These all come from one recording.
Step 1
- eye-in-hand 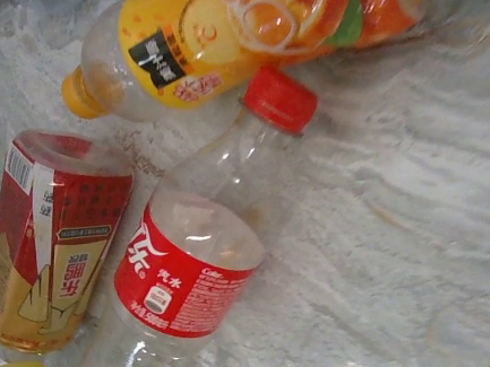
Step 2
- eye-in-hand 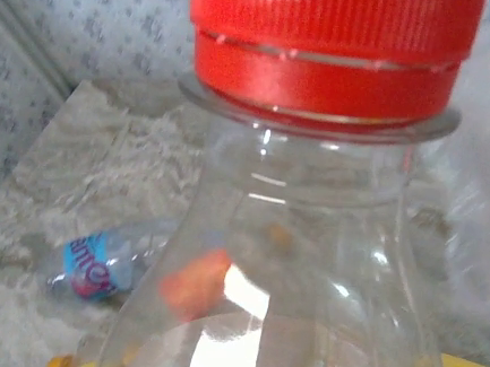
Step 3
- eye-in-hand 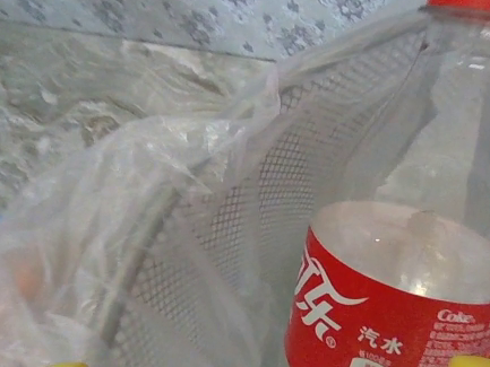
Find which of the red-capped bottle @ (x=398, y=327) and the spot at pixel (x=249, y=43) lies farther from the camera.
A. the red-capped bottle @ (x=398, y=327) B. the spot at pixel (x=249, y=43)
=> B
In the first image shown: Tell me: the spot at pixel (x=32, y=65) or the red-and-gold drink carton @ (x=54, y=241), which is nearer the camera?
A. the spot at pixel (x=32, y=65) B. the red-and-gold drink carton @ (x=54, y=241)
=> B
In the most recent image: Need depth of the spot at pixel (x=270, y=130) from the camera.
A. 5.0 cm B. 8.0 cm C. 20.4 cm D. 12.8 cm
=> D
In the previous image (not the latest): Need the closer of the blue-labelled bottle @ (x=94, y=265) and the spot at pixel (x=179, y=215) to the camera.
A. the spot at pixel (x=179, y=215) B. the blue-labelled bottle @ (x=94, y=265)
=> B
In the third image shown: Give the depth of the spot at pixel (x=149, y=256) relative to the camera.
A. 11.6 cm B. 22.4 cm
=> A
